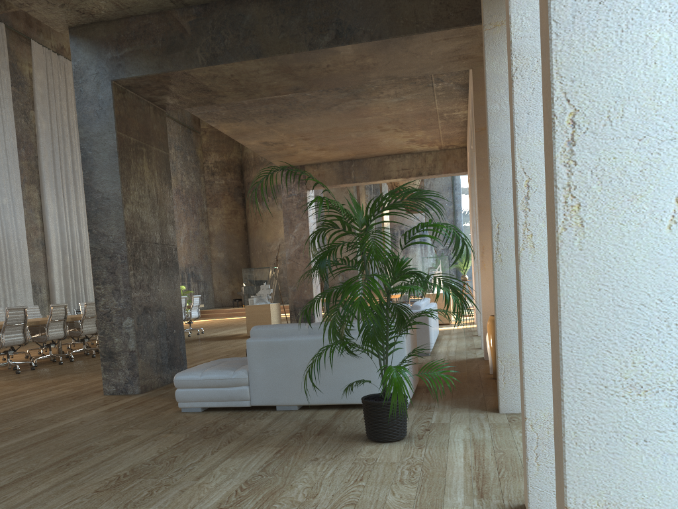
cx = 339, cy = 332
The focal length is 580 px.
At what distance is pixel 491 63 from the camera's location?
4.12 m

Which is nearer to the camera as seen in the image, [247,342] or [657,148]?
[657,148]

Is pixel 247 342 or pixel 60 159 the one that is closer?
pixel 247 342

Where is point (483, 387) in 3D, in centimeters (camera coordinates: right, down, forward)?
(133, 50, 539)

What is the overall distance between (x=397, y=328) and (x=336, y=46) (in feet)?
10.1

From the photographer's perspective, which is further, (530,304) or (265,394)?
(265,394)

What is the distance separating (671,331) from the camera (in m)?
1.38

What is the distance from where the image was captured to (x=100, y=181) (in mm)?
6101

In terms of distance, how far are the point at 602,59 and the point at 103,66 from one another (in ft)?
19.4

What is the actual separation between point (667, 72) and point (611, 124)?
0.16 m

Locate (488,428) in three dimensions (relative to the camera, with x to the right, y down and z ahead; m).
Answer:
(1.01, 0.64, 3.91)

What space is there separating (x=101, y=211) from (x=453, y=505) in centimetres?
507

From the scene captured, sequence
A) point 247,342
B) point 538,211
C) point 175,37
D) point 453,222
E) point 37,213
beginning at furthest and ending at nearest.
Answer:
point 453,222 > point 37,213 > point 175,37 > point 247,342 > point 538,211

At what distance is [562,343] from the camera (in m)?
1.43

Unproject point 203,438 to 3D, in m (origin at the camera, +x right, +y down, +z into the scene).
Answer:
(-0.96, 0.75, 4.14)

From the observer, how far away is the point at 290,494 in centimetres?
290

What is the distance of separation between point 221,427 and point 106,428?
3.26ft

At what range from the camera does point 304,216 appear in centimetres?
1353

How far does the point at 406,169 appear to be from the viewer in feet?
42.5

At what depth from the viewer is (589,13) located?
1352 millimetres

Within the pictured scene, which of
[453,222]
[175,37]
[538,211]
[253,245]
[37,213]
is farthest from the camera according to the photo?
[253,245]

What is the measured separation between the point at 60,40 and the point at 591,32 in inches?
834

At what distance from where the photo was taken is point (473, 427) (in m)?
3.97
